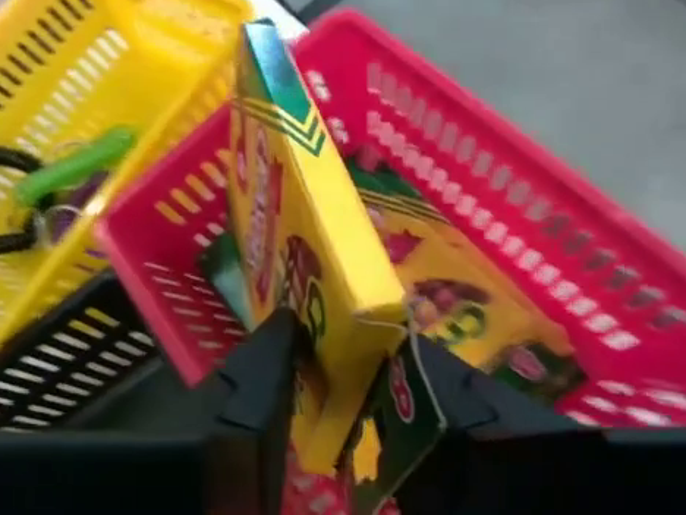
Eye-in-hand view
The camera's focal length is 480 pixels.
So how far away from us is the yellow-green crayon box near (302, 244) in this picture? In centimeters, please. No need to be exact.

9

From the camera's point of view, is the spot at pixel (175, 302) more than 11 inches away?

no

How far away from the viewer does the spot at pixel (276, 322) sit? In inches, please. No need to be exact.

4

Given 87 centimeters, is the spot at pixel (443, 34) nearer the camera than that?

no

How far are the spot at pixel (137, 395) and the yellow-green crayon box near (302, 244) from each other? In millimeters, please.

133

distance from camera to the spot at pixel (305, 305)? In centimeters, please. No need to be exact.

9

